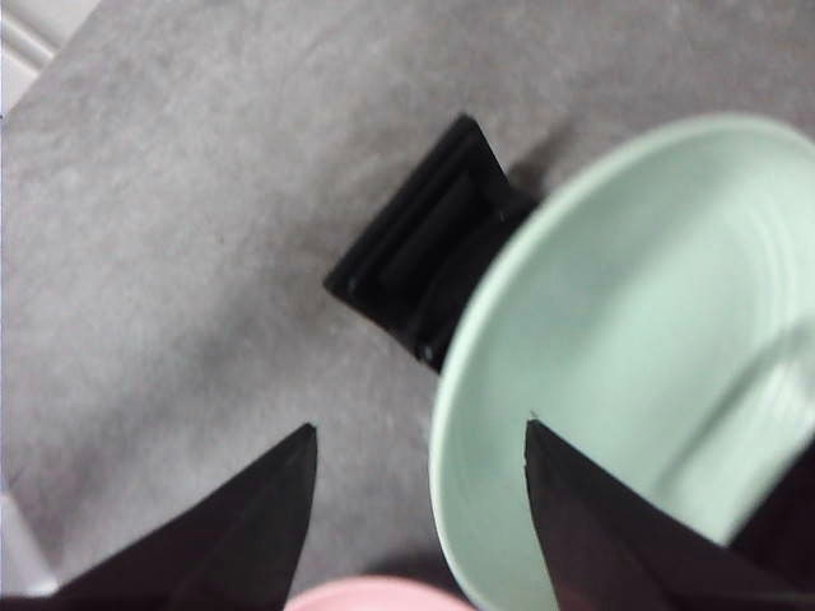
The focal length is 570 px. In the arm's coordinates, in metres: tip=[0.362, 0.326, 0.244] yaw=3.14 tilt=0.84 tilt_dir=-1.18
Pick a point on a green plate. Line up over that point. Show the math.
Green plate: pixel (641, 318)
Going straight down, the gripper lands at: (572, 501)
Error right in the picture ≈ 0.046 m
Error up in the picture ≈ 0.063 m
Picture right, in the arm's axes = (cos(yaw), sin(yaw)) = (cos(3.14), sin(3.14)) = (-1.000, 0.002)
Picture up, in the arm's axes = (-sin(yaw), cos(yaw)) = (-0.002, -1.000)
Move = error right · picture right + error up · picture up = 0.046 · (-1.000, 0.002) + 0.063 · (-0.002, -1.000) = (-0.046, -0.063) m
Target = tip + move = (0.362, 0.326) + (-0.046, -0.063) = (0.316, 0.263) m
Length of the move = √((-0.046)² + (-0.063)²) = 0.078 m
Lined up before moving (within 0.02 m)? 0.078 ≥ 0.02, so no
